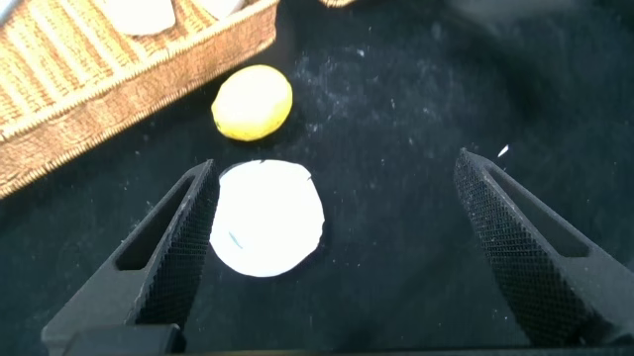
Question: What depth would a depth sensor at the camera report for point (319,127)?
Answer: Approximately 0.350 meters.

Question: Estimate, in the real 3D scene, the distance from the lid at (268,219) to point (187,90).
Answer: Approximately 0.164 meters.

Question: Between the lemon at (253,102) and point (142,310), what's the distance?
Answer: Approximately 0.243 meters.

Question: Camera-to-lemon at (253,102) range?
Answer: Approximately 0.290 meters.

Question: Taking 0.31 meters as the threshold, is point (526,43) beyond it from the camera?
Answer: Yes.

